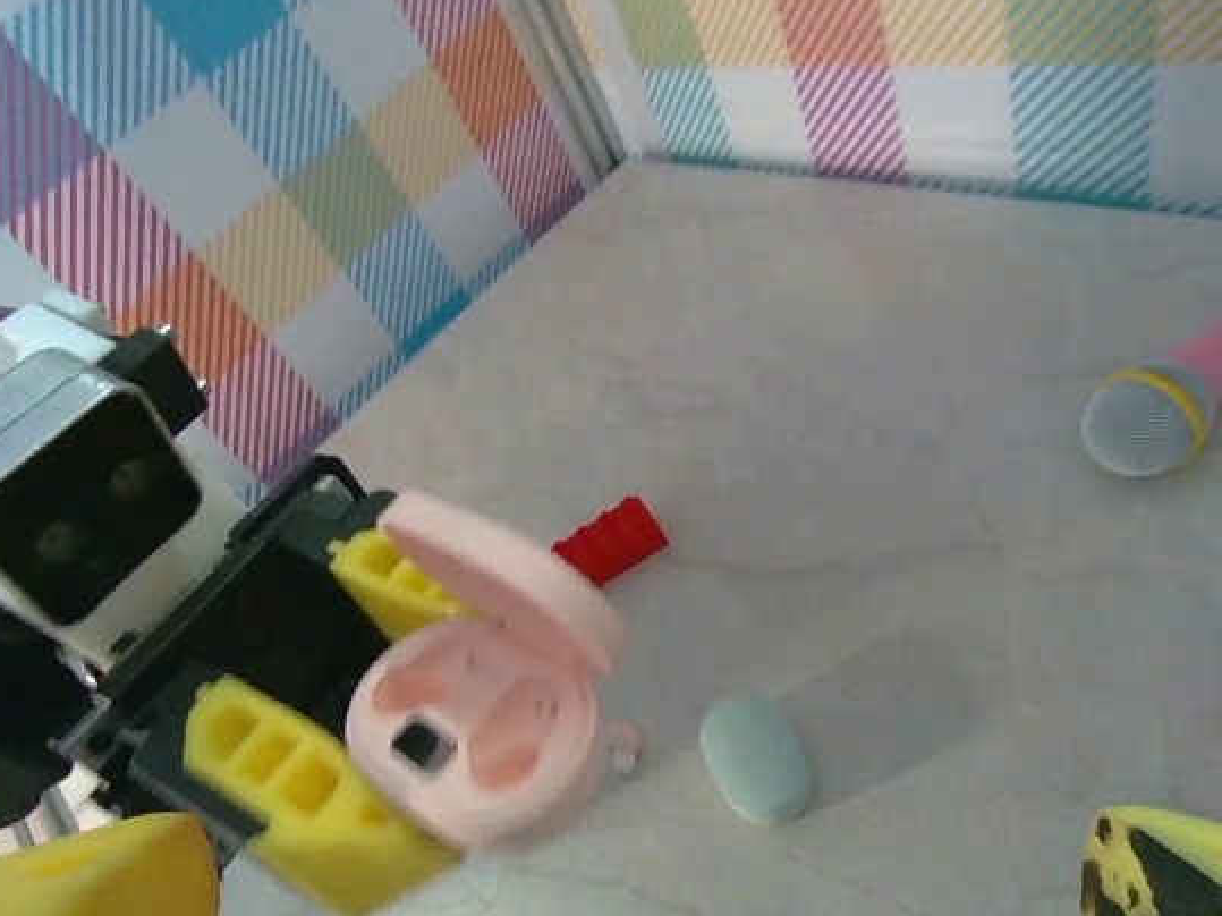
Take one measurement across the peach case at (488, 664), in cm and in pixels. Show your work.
True size: about 5.9 cm
Endpoints: (459, 846), (510, 531)
Size in pixels = sqrt((510 - 459)^2 + (846 - 531)^2) = 319 px
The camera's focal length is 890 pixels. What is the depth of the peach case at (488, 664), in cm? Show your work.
Distance = focal length * true size / size in pixels = 890 * 5.9 / 319 = 16.5 cm
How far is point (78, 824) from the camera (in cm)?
56.9
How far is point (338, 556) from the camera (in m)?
0.212
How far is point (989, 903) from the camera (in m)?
0.344
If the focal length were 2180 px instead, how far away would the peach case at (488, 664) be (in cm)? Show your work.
Distance = focal length * true size / size in pixels = 2180 * 5.9 / 319 = 40.3 cm
